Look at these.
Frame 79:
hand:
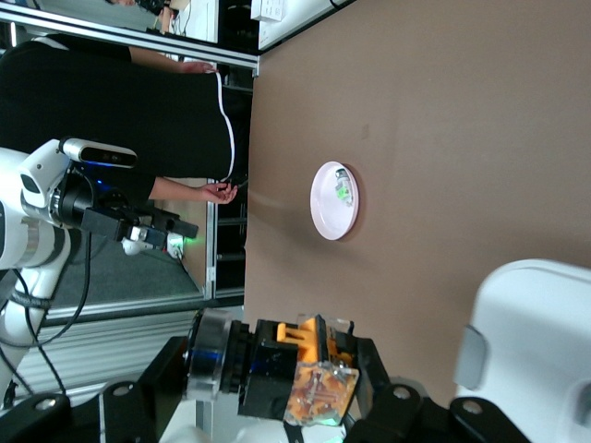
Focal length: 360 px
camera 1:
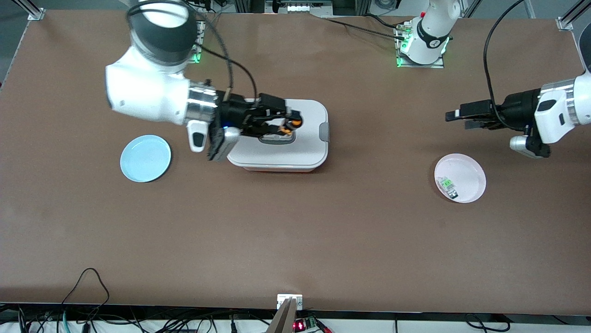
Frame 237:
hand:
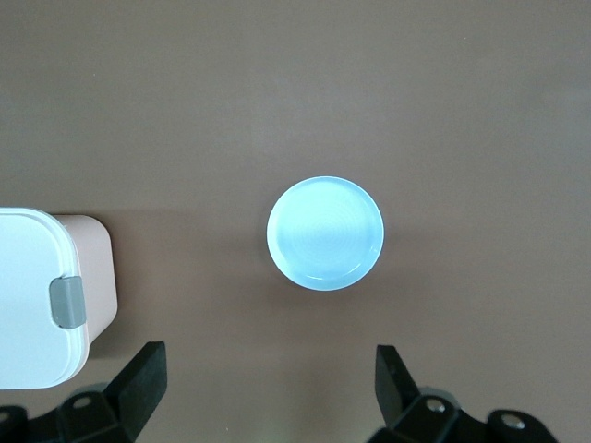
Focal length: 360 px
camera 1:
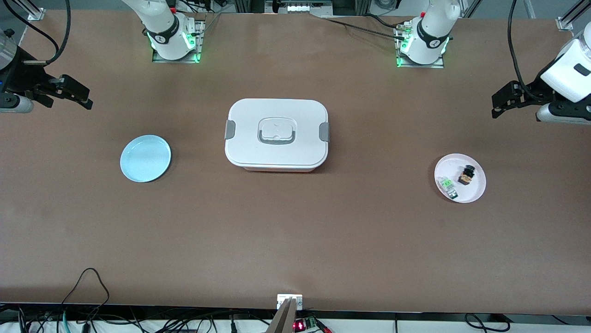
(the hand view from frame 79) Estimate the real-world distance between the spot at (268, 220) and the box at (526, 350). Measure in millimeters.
931
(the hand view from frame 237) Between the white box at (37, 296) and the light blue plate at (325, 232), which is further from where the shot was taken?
light blue plate
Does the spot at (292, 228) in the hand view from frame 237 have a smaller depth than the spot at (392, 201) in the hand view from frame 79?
Yep
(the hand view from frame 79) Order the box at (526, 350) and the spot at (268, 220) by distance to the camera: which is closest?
box at (526, 350)
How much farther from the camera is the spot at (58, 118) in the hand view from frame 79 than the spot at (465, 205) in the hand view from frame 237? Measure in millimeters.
467
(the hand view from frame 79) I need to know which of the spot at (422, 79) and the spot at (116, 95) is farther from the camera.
spot at (116, 95)
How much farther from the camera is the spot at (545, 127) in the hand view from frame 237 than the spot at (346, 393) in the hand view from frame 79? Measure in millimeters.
412
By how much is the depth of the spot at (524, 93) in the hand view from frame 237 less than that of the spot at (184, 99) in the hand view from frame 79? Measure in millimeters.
673
